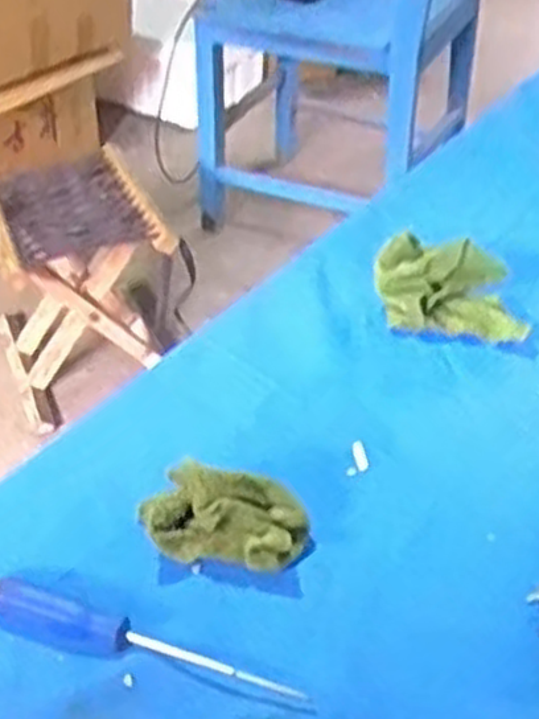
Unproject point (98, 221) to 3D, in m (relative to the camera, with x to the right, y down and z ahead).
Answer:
(-0.272, -0.213, 1.540)

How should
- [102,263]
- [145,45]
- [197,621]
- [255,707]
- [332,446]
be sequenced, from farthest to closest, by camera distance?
[145,45] > [102,263] > [332,446] > [197,621] > [255,707]

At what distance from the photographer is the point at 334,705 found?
458mm

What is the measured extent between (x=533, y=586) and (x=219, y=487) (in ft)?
0.593

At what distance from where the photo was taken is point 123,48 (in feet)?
7.205

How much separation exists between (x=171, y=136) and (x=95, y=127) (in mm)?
288

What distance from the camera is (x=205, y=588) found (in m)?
0.518

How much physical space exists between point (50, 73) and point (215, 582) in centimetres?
169.1

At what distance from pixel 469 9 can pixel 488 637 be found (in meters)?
1.618

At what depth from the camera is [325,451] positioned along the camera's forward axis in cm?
61.0

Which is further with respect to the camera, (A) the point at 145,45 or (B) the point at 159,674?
(A) the point at 145,45

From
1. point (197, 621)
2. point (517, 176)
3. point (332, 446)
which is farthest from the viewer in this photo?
point (517, 176)

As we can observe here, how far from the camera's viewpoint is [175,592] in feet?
1.686

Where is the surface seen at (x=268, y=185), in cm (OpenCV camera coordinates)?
(-0.6, -35.7, 210.6)

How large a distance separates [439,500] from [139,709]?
0.226 m

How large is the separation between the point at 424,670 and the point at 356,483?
0.137 meters

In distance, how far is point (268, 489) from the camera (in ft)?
1.752

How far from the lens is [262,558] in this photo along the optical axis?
0.525m

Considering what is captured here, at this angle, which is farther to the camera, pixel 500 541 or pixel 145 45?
pixel 145 45

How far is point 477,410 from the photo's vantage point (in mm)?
648

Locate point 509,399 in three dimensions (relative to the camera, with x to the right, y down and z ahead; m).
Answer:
(0.159, 0.029, 0.657)

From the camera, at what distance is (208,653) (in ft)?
1.587

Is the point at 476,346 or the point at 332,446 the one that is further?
the point at 476,346
